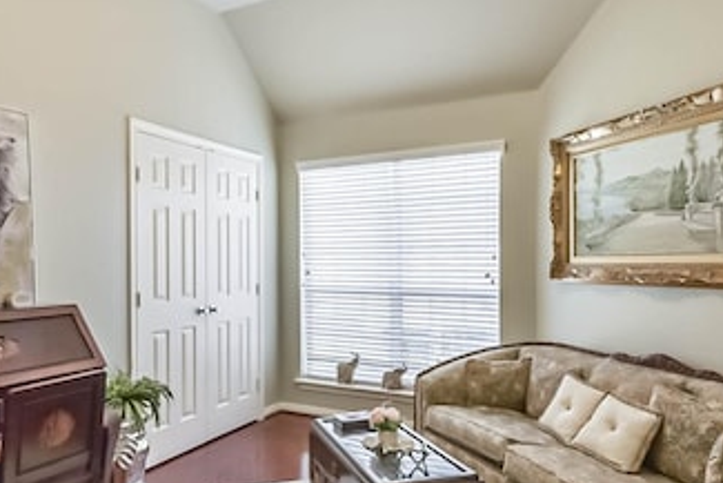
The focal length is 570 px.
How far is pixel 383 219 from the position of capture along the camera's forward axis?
503 centimetres

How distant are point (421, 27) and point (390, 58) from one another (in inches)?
15.3

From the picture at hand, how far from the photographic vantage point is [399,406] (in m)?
4.72

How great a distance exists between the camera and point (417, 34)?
434 centimetres

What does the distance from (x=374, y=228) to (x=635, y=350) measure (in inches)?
90.7

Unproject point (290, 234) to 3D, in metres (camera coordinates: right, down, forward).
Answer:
(-0.69, -0.06, 5.37)

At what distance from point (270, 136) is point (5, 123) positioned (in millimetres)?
2646

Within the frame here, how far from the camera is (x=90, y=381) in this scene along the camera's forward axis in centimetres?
230

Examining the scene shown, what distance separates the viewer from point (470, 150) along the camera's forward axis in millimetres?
4681

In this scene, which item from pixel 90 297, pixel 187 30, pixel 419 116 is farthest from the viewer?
pixel 419 116

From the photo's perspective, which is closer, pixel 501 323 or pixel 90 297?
pixel 90 297

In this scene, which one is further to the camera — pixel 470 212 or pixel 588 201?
pixel 470 212

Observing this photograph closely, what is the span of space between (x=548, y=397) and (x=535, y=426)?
269mm

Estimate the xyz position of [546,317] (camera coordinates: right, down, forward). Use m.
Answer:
(1.36, 0.57, 4.35)

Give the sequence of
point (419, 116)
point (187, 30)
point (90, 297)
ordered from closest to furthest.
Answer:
point (90, 297) → point (187, 30) → point (419, 116)

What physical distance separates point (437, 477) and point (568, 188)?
8.33 feet

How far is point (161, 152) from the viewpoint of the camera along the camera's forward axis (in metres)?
3.91

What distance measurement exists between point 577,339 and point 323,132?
276cm

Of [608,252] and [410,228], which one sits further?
[410,228]

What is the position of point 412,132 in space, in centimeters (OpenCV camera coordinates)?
(42, -92, 491)

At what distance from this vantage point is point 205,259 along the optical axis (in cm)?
435

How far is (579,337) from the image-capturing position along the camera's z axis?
398 centimetres

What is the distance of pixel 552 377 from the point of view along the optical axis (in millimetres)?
3578
